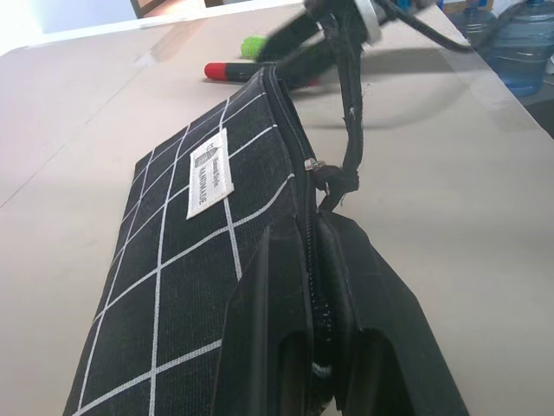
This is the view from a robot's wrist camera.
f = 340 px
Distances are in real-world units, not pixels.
what is distance between the spot at pixel (158, 153) and the spot at pixel (206, 361)
A rough figure will do.
18 centimeters
what is distance between the spot at pixel (145, 244) and the spot at pixel (157, 314)
A rough figure will do.
5 centimeters
what is distance between the spot at pixel (282, 177) and the spot at pixel (470, 388)
A rough figure will do.
11 centimeters
between the spot at pixel (158, 153) and the spot at pixel (157, 314) which is further from camera
the spot at pixel (158, 153)
Work out how far the spot at pixel (282, 177) is from the camera's viewpoint. A rough figure will do.
12 centimeters
Is the camera closer to the spot at pixel (206, 361) than to the spot at pixel (470, 388)?
yep
I'd like the distance from the camera to the spot at pixel (145, 244). A rough figure will do.
18 centimeters
The spot at pixel (215, 165): more than 10 centimeters from the lens or not?
yep
